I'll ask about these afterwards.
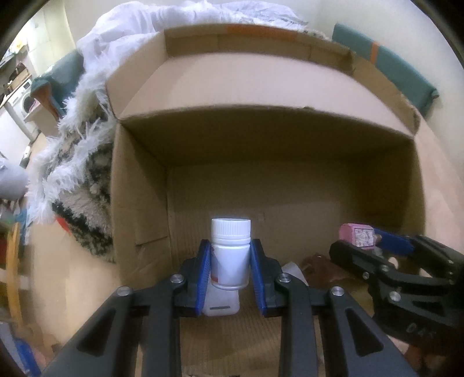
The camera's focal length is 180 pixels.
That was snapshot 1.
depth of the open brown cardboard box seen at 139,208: 12 cm.
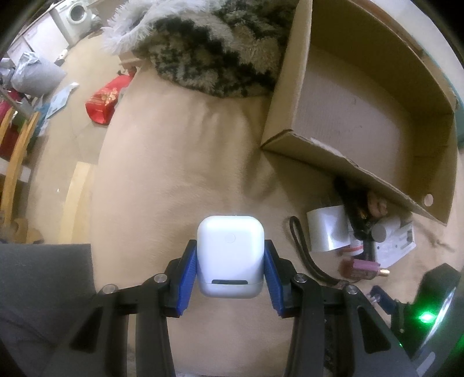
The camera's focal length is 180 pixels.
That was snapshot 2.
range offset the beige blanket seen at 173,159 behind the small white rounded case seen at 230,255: 8 cm.
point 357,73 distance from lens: 16 cm.
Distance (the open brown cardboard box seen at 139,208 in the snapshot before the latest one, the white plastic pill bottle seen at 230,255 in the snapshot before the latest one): 8 cm.
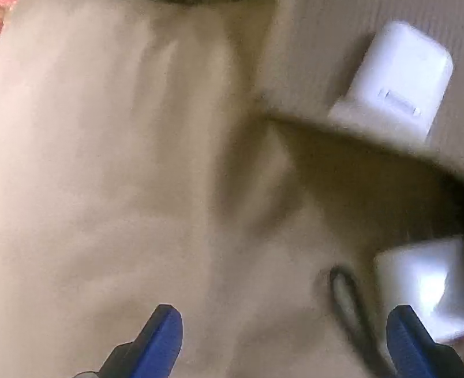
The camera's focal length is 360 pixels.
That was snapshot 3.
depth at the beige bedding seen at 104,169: 16 cm.
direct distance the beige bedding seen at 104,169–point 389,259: 13 cm.
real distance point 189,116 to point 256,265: 7 cm.
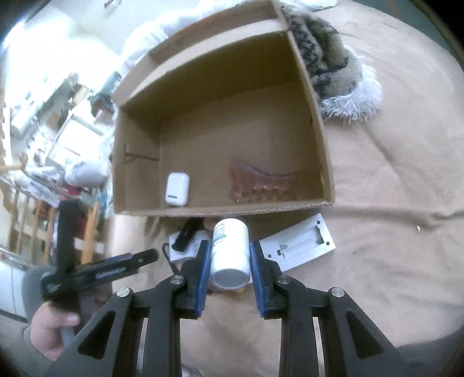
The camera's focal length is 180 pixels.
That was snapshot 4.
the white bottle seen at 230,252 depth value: 10 cm.
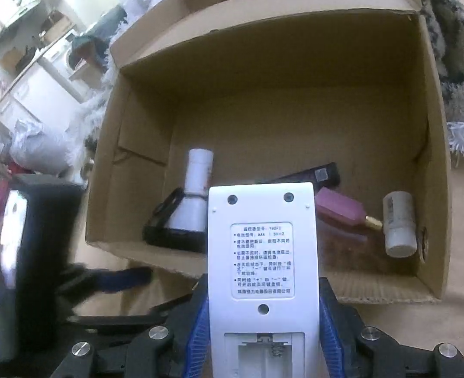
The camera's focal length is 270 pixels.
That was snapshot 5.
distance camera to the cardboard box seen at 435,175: 12 cm.
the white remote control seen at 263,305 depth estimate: 9 cm.
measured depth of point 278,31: 18 cm.
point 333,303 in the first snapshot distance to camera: 6 cm.
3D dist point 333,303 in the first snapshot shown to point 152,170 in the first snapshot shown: 16 cm.
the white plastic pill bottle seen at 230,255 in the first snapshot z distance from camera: 10 cm.
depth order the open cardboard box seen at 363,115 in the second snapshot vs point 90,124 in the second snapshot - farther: Point 90,124 in the second snapshot.
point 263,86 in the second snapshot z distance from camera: 18 cm.
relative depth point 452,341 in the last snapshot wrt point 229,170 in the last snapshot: -16 cm.
